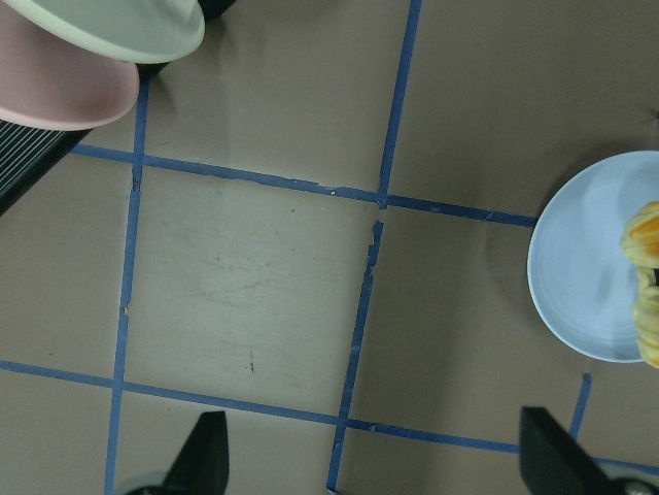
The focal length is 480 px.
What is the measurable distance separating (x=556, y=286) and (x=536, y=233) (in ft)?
0.197

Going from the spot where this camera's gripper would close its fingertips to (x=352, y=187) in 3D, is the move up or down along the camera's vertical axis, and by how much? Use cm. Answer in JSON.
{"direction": "up", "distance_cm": 11.8}

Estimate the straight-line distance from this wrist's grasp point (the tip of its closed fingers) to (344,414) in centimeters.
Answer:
36.6

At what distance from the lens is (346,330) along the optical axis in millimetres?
492

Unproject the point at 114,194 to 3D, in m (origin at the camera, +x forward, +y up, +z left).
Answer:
(0.476, 0.055, 0.217)

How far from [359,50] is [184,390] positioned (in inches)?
15.26

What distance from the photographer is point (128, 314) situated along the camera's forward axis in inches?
19.56

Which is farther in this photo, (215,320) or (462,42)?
(215,320)

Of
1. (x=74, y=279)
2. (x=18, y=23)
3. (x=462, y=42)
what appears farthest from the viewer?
(x=74, y=279)

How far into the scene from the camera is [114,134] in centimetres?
46.6

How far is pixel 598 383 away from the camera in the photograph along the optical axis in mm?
493

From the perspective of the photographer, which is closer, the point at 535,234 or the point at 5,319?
the point at 535,234

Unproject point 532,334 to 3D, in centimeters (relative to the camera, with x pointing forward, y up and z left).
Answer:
(48.7, -8.7, -20.5)

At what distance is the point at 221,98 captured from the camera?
0.458 metres

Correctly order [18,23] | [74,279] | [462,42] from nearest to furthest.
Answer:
[18,23]
[462,42]
[74,279]

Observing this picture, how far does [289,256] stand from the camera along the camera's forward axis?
1.579ft

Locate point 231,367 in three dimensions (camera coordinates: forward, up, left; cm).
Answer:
(50.3, -12.4, 10.6)

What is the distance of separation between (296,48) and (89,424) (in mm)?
449

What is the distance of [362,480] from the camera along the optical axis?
519 millimetres

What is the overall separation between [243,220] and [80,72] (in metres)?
0.186

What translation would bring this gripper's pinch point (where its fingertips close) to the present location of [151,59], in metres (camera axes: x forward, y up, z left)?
(0.187, 0.196, 0.144)

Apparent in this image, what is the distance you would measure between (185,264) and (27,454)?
287 mm

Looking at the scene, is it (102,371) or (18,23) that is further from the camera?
(102,371)

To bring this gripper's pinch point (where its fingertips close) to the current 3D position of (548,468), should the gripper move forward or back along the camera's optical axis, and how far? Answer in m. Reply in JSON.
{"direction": "back", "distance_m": 0.035}

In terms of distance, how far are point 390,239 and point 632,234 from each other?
212mm

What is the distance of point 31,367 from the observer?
51.0 cm

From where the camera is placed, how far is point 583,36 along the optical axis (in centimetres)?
43.8
